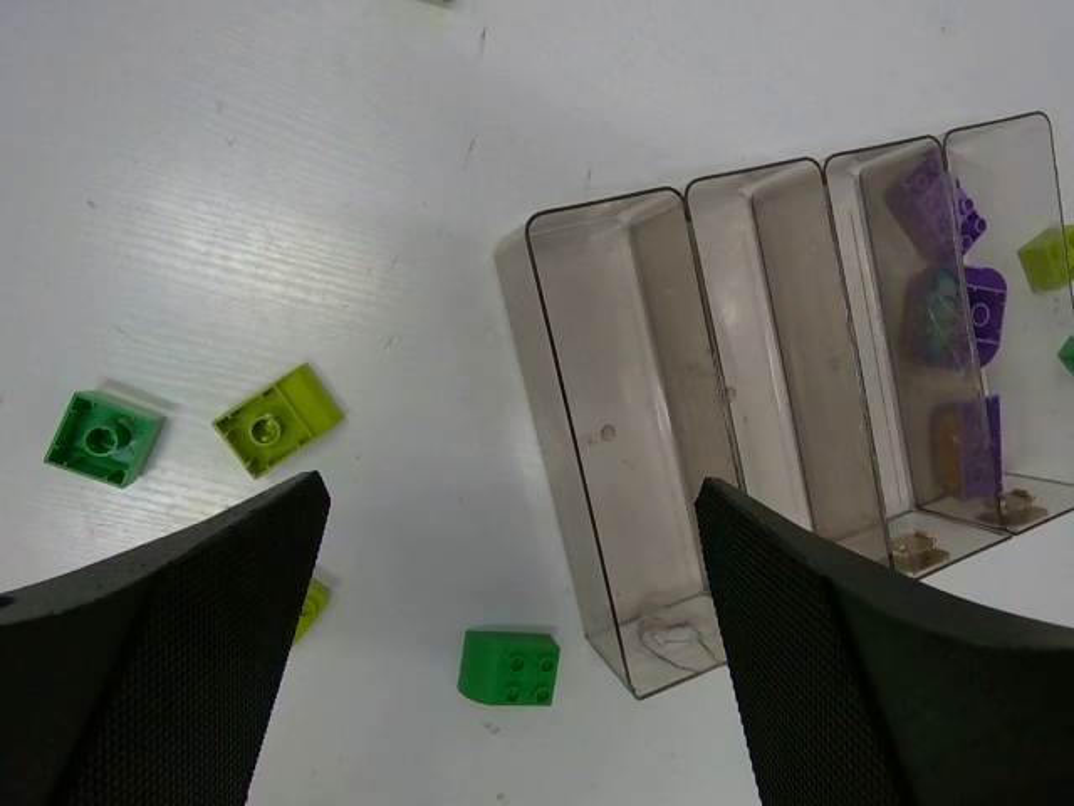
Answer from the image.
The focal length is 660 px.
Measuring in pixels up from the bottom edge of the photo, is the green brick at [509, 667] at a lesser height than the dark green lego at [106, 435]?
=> Yes
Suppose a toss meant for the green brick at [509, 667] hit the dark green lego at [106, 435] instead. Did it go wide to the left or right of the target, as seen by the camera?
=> Left
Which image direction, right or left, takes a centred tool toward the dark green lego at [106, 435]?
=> Left
